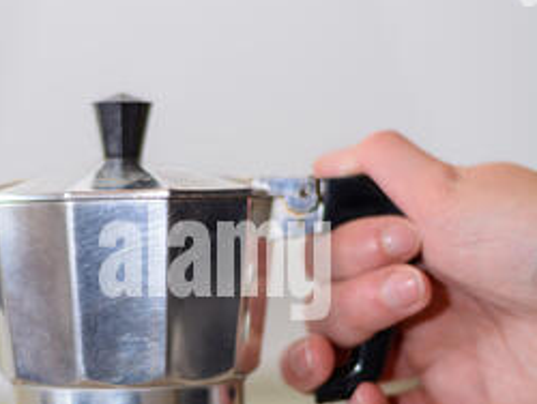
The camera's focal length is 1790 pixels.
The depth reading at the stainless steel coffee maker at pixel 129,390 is 52.3 centimetres.
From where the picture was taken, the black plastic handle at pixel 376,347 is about 61.5 centimetres away.
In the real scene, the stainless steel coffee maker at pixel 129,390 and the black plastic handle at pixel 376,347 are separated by 12.3 centimetres, point to point.
